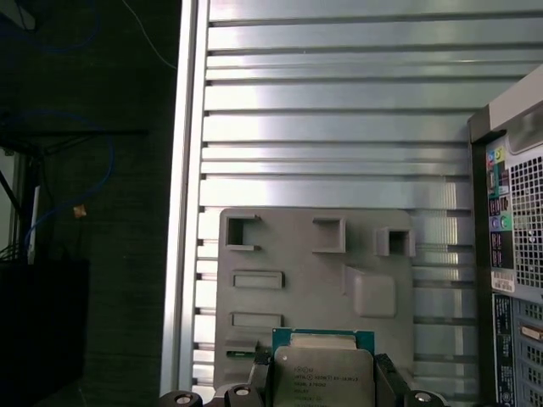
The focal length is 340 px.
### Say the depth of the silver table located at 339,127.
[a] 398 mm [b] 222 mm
a

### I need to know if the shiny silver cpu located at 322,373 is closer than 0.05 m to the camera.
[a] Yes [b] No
b

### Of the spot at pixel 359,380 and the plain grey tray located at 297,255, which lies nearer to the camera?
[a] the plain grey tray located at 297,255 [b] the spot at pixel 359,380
b

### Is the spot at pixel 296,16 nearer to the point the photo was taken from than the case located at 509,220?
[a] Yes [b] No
b

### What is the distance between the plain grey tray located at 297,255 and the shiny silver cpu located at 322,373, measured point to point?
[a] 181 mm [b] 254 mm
b

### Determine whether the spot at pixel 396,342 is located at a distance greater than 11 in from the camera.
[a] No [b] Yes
b

